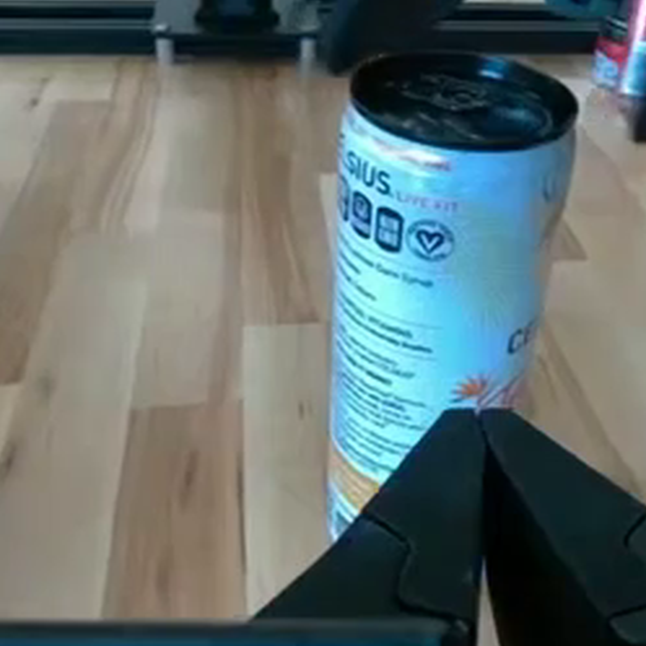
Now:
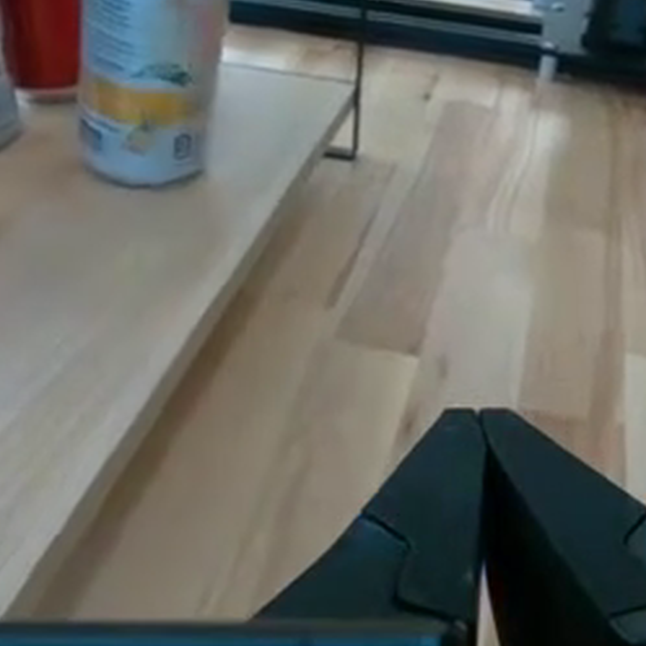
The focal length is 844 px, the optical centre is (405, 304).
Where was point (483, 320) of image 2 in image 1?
[94, 327]
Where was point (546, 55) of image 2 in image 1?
[159, 39]
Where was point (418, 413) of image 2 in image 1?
[22, 443]
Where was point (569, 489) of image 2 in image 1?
on the gripper
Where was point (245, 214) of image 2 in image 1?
out of view
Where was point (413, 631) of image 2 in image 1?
on the gripper
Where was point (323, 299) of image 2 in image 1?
out of view
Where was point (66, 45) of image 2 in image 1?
out of view
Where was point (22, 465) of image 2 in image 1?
out of view
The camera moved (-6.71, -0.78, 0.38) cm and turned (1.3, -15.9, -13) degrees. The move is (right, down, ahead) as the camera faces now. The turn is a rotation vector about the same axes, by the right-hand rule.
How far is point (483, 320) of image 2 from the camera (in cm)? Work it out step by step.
Match in image 1: (94, 327)
Lens distortion: small
With the camera's turn undone = (94, 327) rotated by (-1.3, 15.9, 13) degrees = (340, 303)
Shift in x = 340 - 483 = -143 px
Pixels from centre = 340 - 405 = -65 px
Depth = (focal length × move right - pixels from centre × move ahead) / shift = (844 × (-6.71) - (-65) × 0.38) / (-143) = (-5663.24 - (-24.7)) / (-143) = -5638.54 / (-143) = 39.4 cm
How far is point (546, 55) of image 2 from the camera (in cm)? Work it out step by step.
Match in image 1: (159, 39)
Lens distortion: small
With the camera's turn undone = (159, 39) rotated by (-1.3, 15.9, 13) degrees = (459, 47)
Shift in x = 459 - 546 = -87 px
Pixels from centre = 459 - 405 = 54 px
Depth = (focal length × move right - pixels from centre × move ahead) / shift = (844 × (-6.71) - 54 × 0.38) / (-87) = (-5663.24 - 20.52) / (-87) = -5683.76 / (-87) = 65.3 cm
